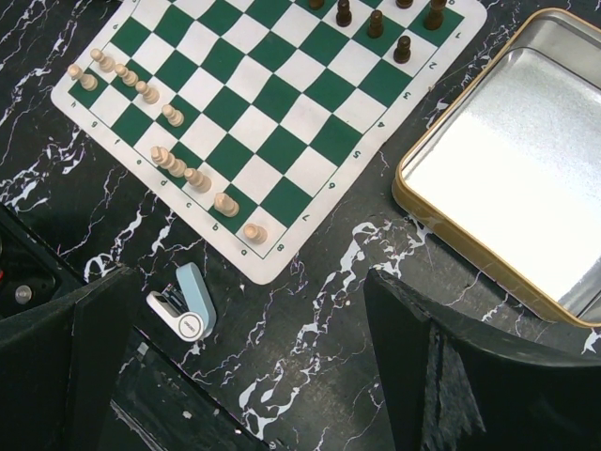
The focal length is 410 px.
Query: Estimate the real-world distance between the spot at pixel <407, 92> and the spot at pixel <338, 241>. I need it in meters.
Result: Somewhere around 0.152 meters.
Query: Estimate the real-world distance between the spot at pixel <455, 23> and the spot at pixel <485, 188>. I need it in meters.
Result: Somewhere around 0.160 meters.
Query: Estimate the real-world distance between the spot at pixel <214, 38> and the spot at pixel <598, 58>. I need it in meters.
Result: Somewhere around 0.342 meters.
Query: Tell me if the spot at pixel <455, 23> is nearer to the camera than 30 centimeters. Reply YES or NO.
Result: NO
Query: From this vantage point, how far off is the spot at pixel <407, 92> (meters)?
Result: That's 0.387 meters.
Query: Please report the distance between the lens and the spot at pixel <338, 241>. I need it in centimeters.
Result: Estimated at 37.5 centimeters.
